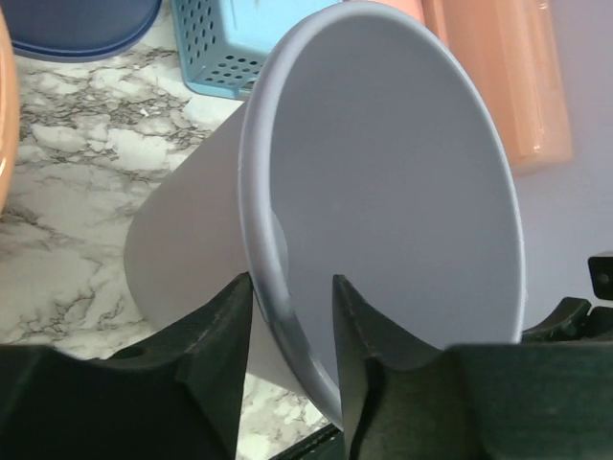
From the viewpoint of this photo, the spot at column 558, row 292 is 72.6 centimetres away.
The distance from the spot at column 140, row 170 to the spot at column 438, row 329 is 31.5 centimetres.
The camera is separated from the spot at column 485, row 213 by 30.0 centimetres.
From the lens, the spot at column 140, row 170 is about 37.4 centimetres away.
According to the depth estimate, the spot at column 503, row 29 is 54.3 centimetres from the camera.
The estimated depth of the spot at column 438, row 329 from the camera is 29.4 centimetres.
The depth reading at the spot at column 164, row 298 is 28.4 centimetres.
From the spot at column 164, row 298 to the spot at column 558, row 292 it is 74.6 centimetres.
